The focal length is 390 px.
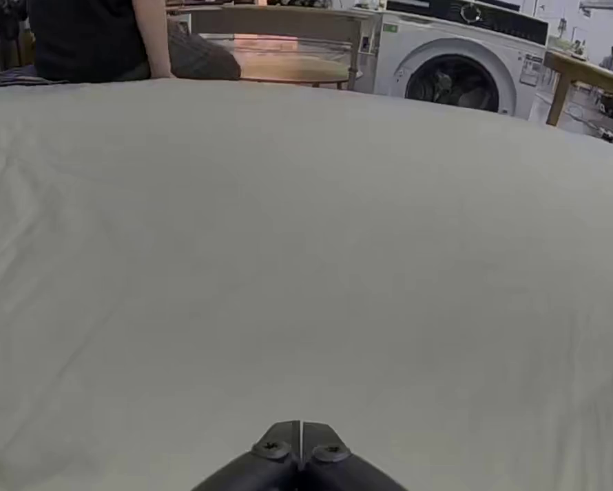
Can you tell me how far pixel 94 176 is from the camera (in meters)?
0.407

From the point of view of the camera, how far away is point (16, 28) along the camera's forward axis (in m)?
3.128

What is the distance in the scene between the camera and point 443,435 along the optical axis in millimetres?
193

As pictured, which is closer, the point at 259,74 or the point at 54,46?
the point at 54,46

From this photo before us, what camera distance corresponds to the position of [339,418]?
202 mm

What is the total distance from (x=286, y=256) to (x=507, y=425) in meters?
0.205

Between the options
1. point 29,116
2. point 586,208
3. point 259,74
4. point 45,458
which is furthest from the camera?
point 259,74

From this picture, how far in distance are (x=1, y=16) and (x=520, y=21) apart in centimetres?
501.4

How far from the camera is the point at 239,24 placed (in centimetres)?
144.0

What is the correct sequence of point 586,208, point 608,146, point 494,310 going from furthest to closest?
point 608,146 > point 586,208 > point 494,310

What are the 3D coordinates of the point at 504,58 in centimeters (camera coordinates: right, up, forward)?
(68.7, 64.8, 115.2)

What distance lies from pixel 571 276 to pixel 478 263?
0.102m

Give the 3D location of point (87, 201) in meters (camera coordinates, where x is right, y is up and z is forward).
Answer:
(-0.227, 0.047, 0.364)

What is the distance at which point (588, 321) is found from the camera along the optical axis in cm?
27.0

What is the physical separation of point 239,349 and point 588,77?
4.998ft

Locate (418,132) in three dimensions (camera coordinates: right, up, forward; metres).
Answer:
(0.188, 0.189, 0.623)

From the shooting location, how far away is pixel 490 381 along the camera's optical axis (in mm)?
224

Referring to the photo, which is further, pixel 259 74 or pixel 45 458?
pixel 259 74

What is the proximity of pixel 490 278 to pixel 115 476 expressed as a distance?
308 millimetres

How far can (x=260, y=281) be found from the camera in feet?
0.947

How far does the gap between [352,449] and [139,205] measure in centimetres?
29.7

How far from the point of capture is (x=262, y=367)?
0.743 ft

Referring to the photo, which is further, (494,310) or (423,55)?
(423,55)
